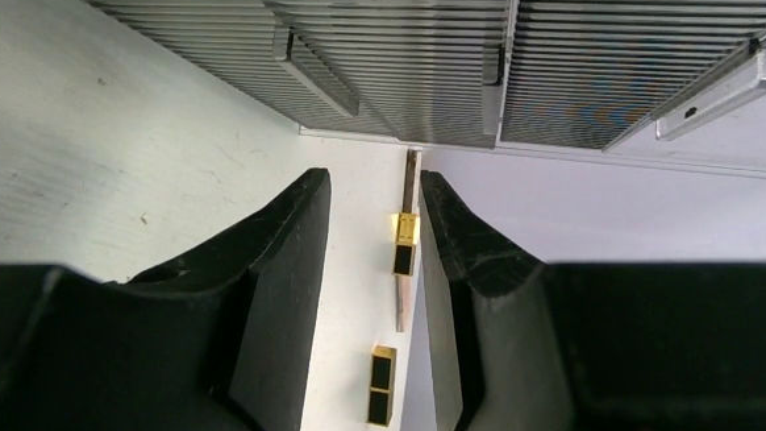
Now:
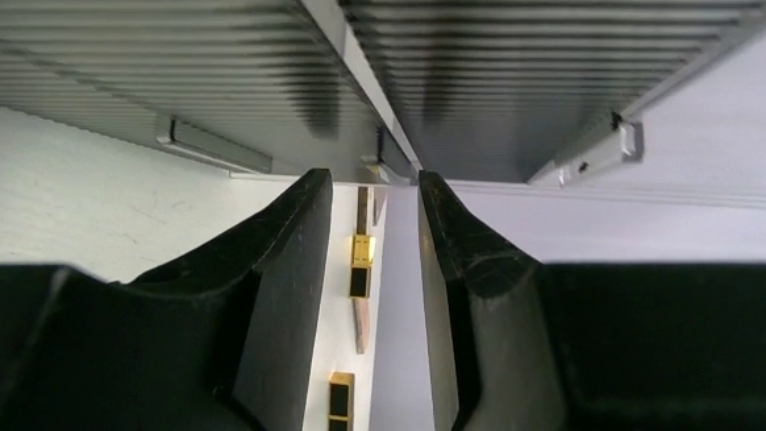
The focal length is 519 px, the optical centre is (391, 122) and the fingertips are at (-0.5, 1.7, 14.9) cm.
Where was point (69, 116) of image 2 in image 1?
[178, 37]
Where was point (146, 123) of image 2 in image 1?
[254, 49]
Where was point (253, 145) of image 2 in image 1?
[349, 82]
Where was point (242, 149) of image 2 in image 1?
[339, 84]
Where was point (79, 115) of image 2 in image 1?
[190, 35]
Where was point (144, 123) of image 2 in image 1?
[251, 48]
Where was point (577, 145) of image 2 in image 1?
[689, 88]
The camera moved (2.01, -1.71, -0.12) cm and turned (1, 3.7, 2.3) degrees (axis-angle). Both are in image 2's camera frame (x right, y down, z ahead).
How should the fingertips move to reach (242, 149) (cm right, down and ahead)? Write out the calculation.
Same point in image 1: (339, 84)
Lens distortion: small
Without the rotation = (339, 84) rotated by (-1, -3.7, -2.3) degrees = (304, 96)
Shift in x = 304 - 242 = 62 px
Pixels from centre = 304 - 391 = -87 px
Depth = (focal length * move right - pixels from centre * move ahead) / shift = (519 * 2.01 - (-87) * (-0.12)) / 62 = (1043.19 - 10.44) / 62 = 1032.75 / 62 = 16.7 cm
Right of the camera = (x - centre x) * depth / focal length = (242 - 391) * 16.7 / 519 = -4.8 cm
Down from the camera = (y - centre y) * depth / focal length = (149 - 122) * 16.7 / 519 = 0.9 cm
From the fingertips = (right, down, depth) - fingertips = (-4.8, 0.9, 16.7) - (-0.5, 1.7, 14.9) = (-4.3, -0.8, 1.8) cm
Is that point where the fingertips would close? no
